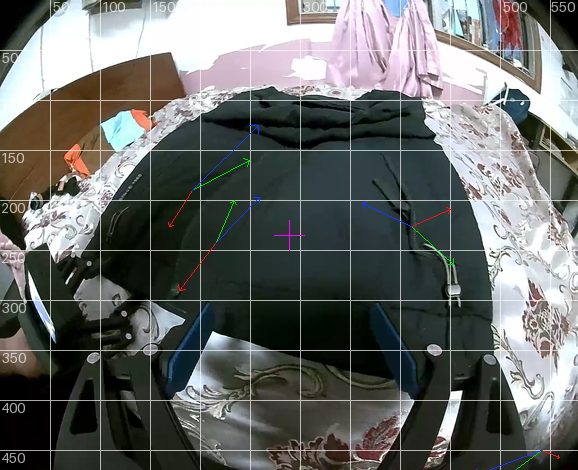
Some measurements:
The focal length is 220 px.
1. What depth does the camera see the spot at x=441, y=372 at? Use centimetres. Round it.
5
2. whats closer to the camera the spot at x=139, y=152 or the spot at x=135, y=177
spot at x=135, y=177
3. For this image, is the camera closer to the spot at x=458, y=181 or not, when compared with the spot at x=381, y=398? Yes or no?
No
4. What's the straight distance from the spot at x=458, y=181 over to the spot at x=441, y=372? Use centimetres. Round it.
27
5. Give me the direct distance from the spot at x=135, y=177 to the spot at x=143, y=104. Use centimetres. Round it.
117
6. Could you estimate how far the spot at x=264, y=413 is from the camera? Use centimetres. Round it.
14
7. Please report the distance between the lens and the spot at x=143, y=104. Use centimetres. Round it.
93
